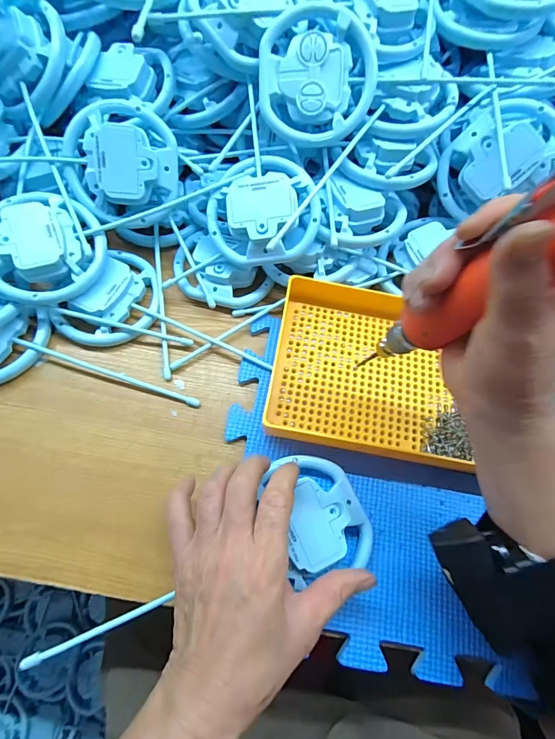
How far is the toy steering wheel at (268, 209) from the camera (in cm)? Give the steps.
Opposite edges: (206, 212), (321, 212)
True span ≈ 10.8 cm
Span in pixels = 321 - 206 = 115 px
Focal length ≈ 380 px
Distance = focal length * true span / span in pixels = 380 * 10.8 / 115 = 35.7 cm
